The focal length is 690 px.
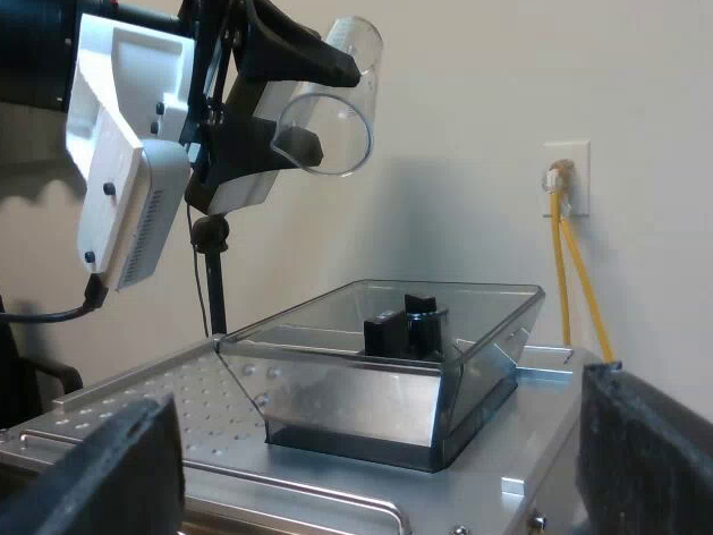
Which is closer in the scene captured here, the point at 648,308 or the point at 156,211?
the point at 156,211

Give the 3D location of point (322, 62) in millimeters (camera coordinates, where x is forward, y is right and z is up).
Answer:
(366, -18, 107)

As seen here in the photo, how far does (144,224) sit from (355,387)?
12.2 centimetres

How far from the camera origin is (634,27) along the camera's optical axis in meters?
1.06

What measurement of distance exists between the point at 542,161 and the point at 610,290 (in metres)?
0.24

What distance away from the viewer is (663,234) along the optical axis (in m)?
1.09

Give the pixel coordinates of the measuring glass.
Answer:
[332, 109]

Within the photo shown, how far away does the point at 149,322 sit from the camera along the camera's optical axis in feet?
5.80

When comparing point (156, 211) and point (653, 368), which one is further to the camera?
point (653, 368)

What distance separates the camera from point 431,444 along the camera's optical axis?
1.033 ft

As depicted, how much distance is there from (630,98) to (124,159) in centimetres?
97.4

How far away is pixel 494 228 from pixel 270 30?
3.012ft

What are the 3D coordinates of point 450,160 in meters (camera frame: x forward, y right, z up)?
(1.250, 0.170, 0.193)

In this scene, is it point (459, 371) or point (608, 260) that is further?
point (608, 260)

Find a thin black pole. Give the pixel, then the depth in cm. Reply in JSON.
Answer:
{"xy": [213, 279], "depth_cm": 114.1}

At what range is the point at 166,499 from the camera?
96mm

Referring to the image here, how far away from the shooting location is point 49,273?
194.5 centimetres

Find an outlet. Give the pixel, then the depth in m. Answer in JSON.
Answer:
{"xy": [565, 166], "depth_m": 1.144}

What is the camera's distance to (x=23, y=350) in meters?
2.04

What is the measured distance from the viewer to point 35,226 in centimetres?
193.7
